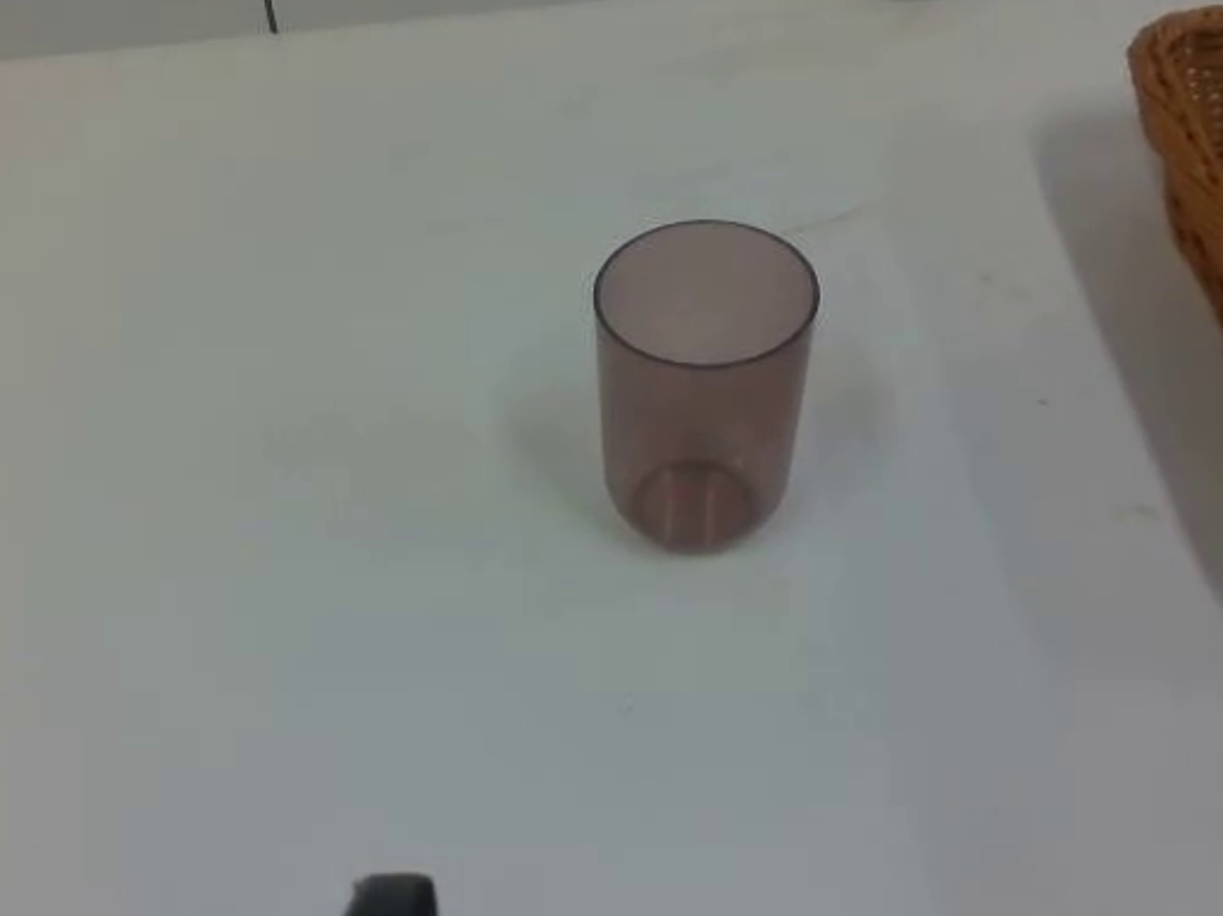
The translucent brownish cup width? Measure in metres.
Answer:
0.064
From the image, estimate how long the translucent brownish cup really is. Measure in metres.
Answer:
0.110
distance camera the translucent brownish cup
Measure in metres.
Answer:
0.435
